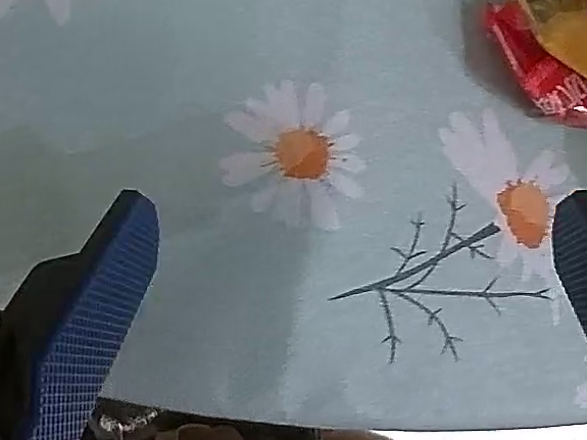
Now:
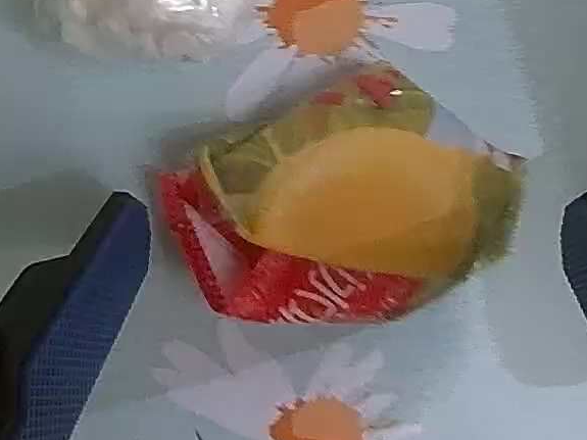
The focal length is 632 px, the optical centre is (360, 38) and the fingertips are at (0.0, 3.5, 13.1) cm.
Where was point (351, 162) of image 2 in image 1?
out of view
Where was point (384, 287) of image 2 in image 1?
out of view
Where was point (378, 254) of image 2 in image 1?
out of view
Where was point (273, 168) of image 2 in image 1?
[553, 15]
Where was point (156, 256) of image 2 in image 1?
[461, 55]
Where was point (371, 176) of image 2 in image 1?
out of view
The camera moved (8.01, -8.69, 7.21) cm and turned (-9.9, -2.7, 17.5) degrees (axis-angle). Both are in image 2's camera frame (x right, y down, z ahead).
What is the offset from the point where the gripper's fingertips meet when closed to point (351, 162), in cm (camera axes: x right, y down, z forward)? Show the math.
Match in image 1: out of view, so can't triangulate
Depth by eye ≈ 12.0 cm
Right of the camera = (x - centre x) · depth / focal length = (351 - 360) · 12.0 / 632 = -0.2 cm
Down from the camera = (y - centre y) · depth / focal length = (162 - 38) · 12.0 / 632 = 2.4 cm
From the fingertips = (right, down, depth) - fingertips = (-0.2, 2.4, 12.0) - (0.0, 3.5, 13.1) = (-0.2, -1.1, -1.1) cm
Would closing now pinch that exact spot? maybe
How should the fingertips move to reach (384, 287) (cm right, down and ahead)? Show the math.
Match in image 1: out of view, so can't triangulate
Depth by eye ≈ 11.6 cm
Right of the camera ≈ 0.5 cm
Down from the camera ≈ 4.8 cm
From the fingertips = (right, down, depth) - fingertips = (0.5, 4.8, 11.6) - (0.0, 3.5, 13.1) = (0.5, 1.3, -1.5) cm
Would closing now pinch that exact spot? yes
